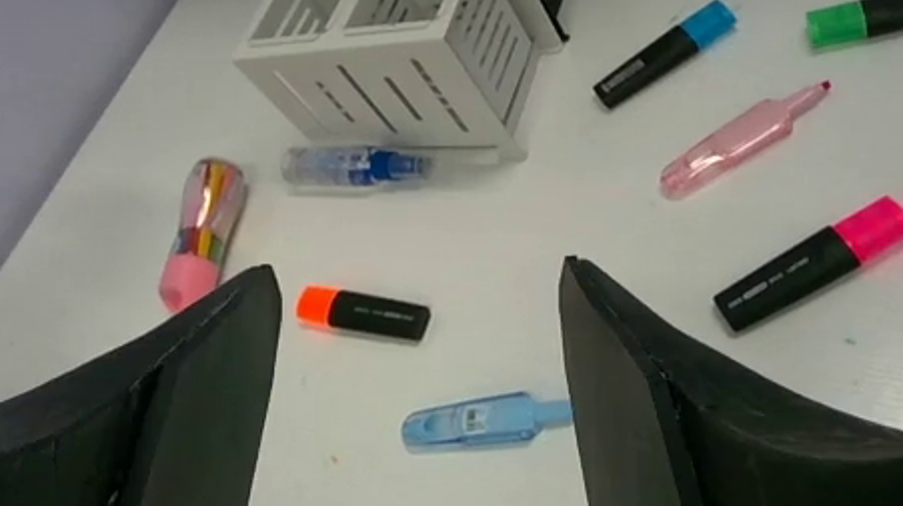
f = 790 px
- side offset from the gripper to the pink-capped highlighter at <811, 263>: 196 mm to the right
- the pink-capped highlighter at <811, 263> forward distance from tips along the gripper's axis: 147 mm
